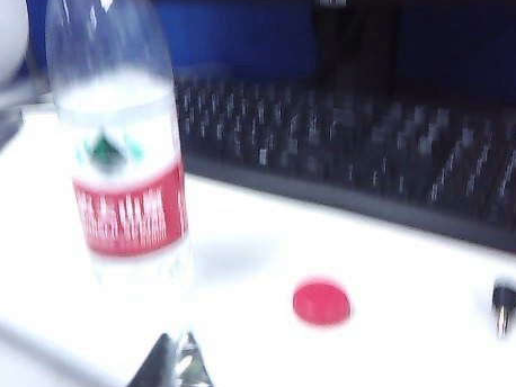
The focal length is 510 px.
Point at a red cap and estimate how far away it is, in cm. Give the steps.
Pixel: (320, 298)
Edges: (293, 302), (348, 302)
Span in the image = 348 − 293 = 55 px
True span ≈ 3.0 cm
Distance = focal length × true span / span in the image = 510 × 3.0 / 55 = 27.8 cm
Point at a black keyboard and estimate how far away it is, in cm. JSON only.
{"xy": [480, 174], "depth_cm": 35.9}
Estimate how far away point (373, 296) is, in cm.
29.7
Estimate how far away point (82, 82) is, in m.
0.246
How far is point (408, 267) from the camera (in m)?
0.318
